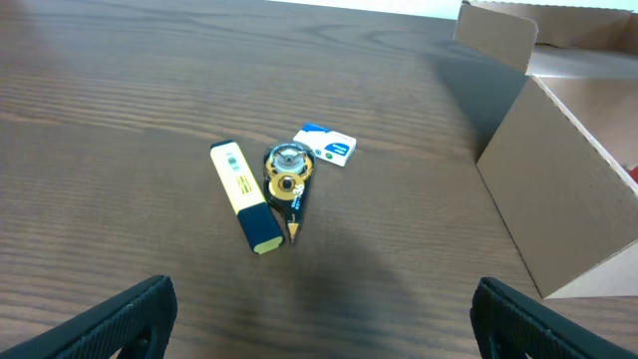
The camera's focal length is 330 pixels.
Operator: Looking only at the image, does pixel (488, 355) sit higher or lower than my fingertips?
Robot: Lower
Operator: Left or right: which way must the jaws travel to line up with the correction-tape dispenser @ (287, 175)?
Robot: Left
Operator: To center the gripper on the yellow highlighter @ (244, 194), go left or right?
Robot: Left
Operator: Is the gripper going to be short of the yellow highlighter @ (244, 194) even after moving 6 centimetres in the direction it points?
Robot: Yes
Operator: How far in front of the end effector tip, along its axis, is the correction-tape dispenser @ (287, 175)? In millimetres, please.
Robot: Roughly 176 millimetres
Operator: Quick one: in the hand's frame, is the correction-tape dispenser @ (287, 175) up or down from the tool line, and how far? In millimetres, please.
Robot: Down: 44 millimetres
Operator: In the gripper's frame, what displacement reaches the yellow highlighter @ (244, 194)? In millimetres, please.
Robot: Left: 59 millimetres, down: 50 millimetres, forward: 152 millimetres
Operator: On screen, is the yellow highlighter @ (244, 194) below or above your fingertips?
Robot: Above
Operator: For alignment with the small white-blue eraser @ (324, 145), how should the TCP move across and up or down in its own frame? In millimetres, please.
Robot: Right: 3 millimetres, down: 31 millimetres
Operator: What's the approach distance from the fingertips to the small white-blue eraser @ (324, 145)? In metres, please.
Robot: Roughly 0.21 metres
